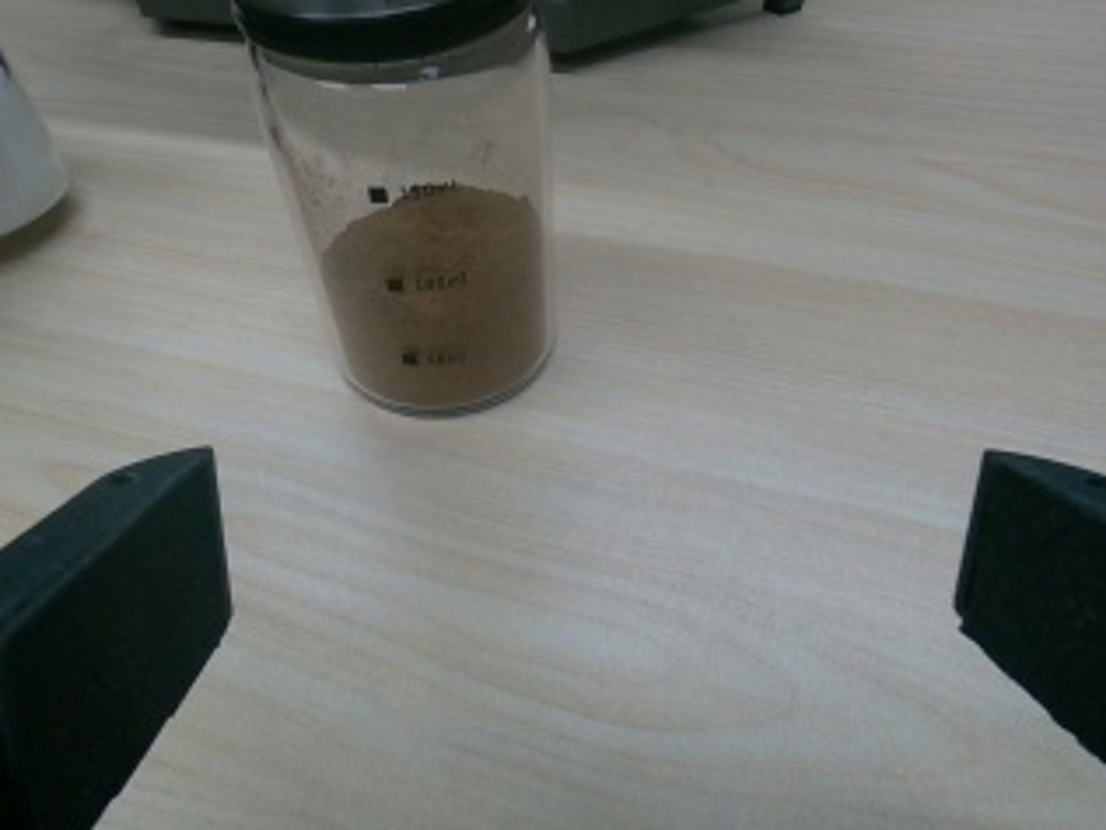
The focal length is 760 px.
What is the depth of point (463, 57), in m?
0.14
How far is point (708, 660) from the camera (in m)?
0.15
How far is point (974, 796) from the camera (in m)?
0.14
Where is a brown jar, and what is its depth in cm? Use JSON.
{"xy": [435, 264], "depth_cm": 16.5}
